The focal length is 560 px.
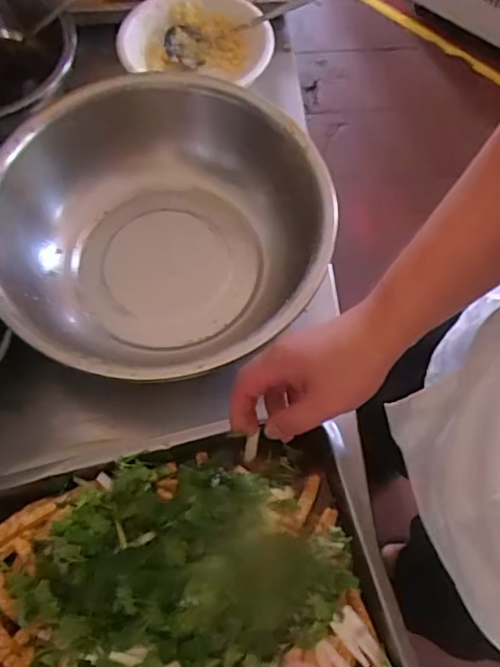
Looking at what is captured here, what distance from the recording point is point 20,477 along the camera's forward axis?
519mm

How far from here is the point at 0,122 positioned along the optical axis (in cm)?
73.9

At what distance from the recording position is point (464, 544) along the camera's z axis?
0.453m

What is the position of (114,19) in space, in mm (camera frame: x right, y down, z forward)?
(-207, -481, 857)

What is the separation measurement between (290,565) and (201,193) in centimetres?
48.8

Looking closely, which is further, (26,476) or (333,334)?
(26,476)

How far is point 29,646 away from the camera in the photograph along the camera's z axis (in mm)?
452

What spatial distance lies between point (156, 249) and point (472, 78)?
1.930 metres

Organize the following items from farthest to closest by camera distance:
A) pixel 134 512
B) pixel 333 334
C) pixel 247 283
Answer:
pixel 247 283, pixel 134 512, pixel 333 334

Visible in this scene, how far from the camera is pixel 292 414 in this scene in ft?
1.470

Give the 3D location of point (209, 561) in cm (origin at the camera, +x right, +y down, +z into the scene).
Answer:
(-3.2, 18.0, 44.2)

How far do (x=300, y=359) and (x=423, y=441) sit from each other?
162 millimetres

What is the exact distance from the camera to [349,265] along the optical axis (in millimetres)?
1666

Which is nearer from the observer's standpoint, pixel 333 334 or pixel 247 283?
pixel 333 334

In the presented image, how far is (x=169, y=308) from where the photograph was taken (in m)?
0.716

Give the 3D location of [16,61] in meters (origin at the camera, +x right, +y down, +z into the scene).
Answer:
(-0.350, -0.408, 0.839)

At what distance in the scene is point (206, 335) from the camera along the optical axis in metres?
0.697

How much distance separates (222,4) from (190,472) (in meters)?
0.706

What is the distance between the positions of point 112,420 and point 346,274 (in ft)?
3.684

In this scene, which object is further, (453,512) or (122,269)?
(122,269)

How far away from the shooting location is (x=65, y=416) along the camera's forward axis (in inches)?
26.73

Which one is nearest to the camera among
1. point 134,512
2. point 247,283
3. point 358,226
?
point 134,512

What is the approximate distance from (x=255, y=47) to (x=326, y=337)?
1.966 feet
